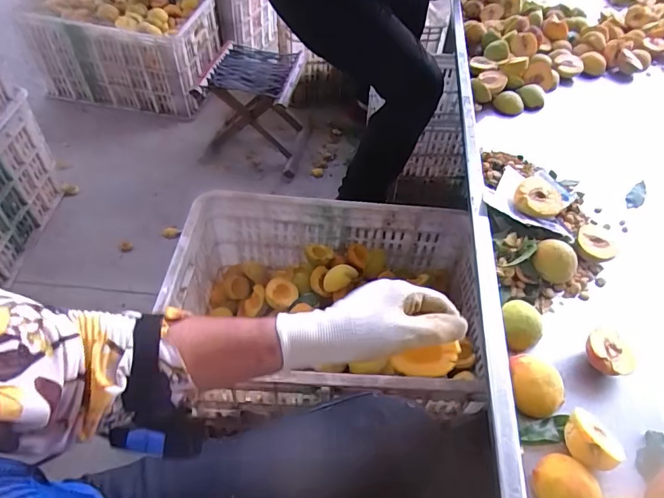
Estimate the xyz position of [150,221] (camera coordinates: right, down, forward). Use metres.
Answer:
(-0.445, -0.071, 1.150)

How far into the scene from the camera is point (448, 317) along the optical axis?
368mm

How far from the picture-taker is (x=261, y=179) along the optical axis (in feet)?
4.180

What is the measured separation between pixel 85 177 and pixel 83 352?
107.9 centimetres

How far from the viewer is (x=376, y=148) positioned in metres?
1.045

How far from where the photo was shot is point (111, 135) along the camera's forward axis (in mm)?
1413

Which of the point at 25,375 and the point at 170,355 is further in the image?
the point at 170,355

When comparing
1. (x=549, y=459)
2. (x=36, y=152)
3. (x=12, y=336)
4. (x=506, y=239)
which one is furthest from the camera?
(x=36, y=152)

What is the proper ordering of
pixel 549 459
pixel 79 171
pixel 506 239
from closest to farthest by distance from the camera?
pixel 549 459
pixel 506 239
pixel 79 171

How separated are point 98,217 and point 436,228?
0.832 metres

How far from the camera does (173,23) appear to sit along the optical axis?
4.284 feet

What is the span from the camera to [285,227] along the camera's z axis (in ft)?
2.882

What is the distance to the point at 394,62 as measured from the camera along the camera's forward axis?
0.906 m

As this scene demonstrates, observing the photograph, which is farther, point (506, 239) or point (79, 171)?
point (79, 171)

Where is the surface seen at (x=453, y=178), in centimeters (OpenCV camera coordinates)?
(32.2, -18.7, 118.1)

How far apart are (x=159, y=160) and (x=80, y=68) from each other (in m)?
0.338

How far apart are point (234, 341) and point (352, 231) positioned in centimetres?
52.3

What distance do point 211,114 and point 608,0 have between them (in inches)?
49.36

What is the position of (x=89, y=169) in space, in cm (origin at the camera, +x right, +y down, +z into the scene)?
(-66.8, -22.3, 129.5)

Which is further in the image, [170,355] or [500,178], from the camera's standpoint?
[500,178]

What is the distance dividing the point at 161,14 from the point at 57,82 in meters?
0.376

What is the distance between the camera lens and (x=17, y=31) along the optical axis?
4.304ft

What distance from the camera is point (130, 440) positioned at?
38.4 centimetres
